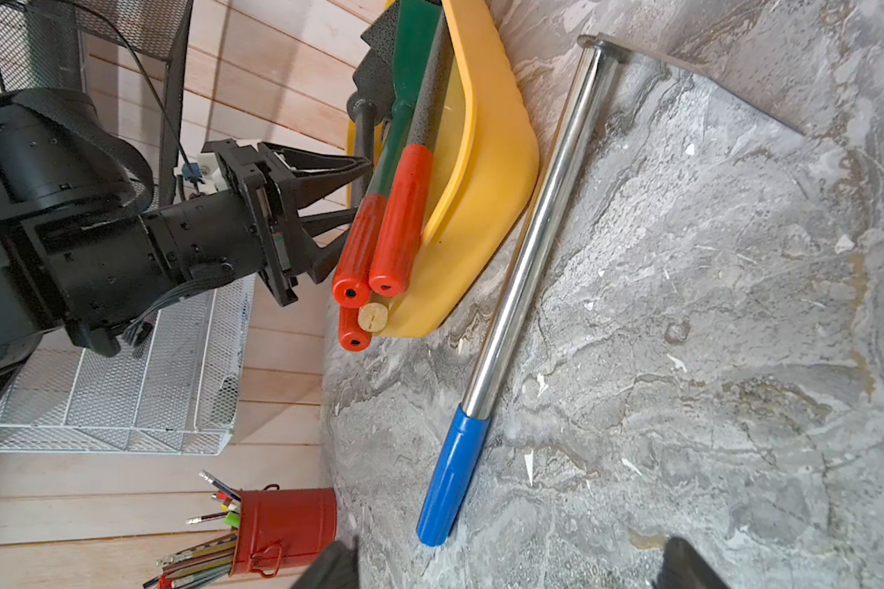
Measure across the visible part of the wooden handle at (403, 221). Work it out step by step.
Physical span ≈ 11.3 cm
Opposite edges: (385, 296), (423, 146)
Span in pixels = sqrt((423 - 385)^2 + (296 - 146)^2) = 155 px
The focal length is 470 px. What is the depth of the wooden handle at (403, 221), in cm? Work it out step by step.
Distance from the camera = focal length * physical span / span in pixels = 470 * 11.3 / 155 = 34.3 cm
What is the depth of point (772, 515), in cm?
18.1
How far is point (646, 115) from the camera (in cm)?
27.0
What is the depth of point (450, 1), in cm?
36.7
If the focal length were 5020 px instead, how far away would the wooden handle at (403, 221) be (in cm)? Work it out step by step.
Distance from the camera = focal length * physical span / span in pixels = 5020 * 11.3 / 155 = 366.0 cm
